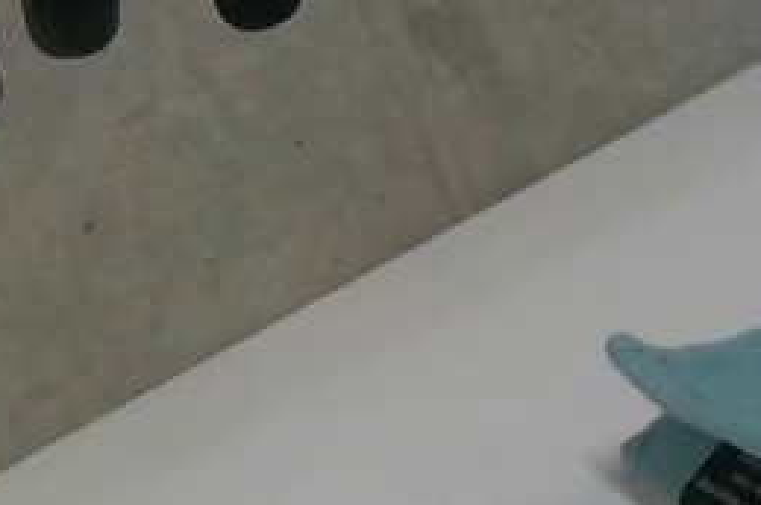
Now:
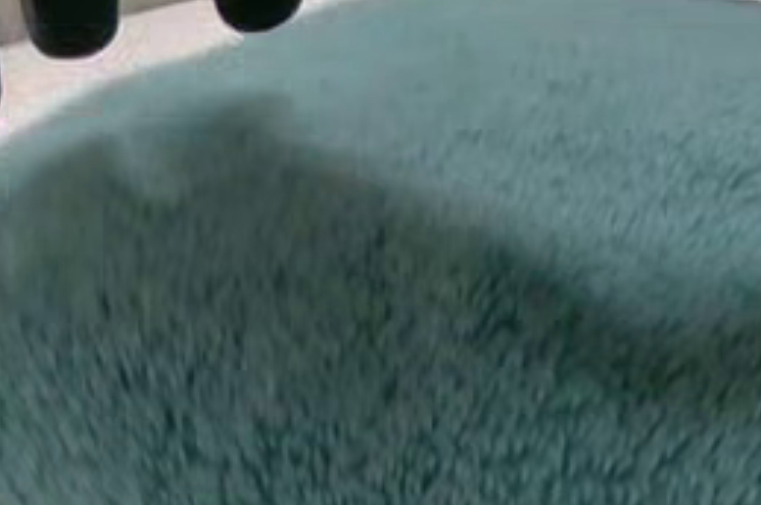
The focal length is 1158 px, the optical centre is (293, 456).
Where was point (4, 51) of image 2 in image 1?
[463, 224]
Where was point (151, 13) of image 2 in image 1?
[583, 159]
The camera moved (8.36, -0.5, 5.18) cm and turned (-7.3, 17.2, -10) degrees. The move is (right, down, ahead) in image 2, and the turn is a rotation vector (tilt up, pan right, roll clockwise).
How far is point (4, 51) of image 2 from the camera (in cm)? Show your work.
Same point in image 1: (463, 224)
Lens distortion: small
Without the rotation = (463, 224) rotated by (7.3, -17.2, 10) degrees = (166, 70)
Shift in x = 166 - 4 = 162 px
Pixels from centre = 166 - 293 = -127 px
Depth = (focal length × move right - pixels from centre × move ahead) / shift = (1158 × 8.36 - (-127) × 5.18) / 162 = (9680.88 - (-657.86)) / 162 = 10338.74 / 162 = 63.8 cm
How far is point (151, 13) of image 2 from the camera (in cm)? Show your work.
Same point in image 1: (583, 159)
Lens distortion: small
Without the rotation = (583, 159) rotated by (7.3, -17.2, 10) degrees = (295, 35)
Shift in x = 295 - 151 = 144 px
Pixels from centre = 295 - 293 = 2 px
Depth = (focal length × move right - pixels from centre × move ahead) / shift = (1158 × 8.36 - 2 × 5.18) / 144 = (9680.88 - 10.36) / 144 = 9670.52 / 144 = 67.2 cm
